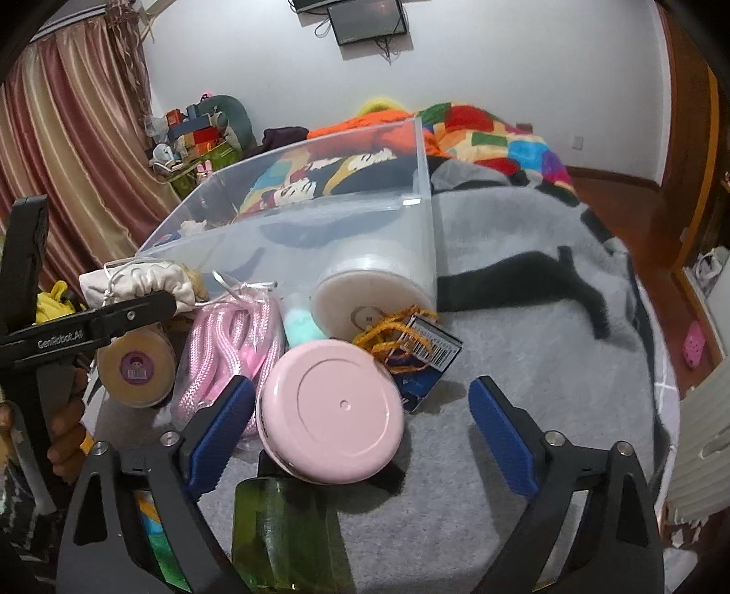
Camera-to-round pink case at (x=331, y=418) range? Depth: 9.8 centimetres.
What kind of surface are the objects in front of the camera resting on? A grey and black blanket
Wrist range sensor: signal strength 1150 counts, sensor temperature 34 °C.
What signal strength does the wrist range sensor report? 1150 counts
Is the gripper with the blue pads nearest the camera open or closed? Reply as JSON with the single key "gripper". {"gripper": "open"}
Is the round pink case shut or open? The round pink case is shut.
